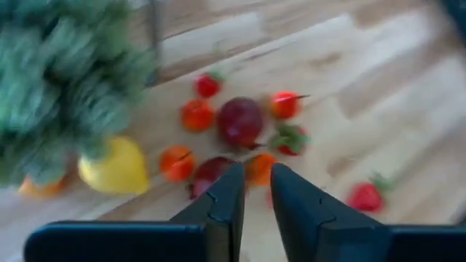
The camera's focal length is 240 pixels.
Q: If a bug swapped left and right in a detector, which object would it wrongly call the right one, the yellow lemon or the dark red fruit at [240, 118]?
A: the yellow lemon
Q: Listing them right to left as the camera sees them, which should I name first, the yellow lemon or the dark red fruit at [240, 118]?
A: the dark red fruit
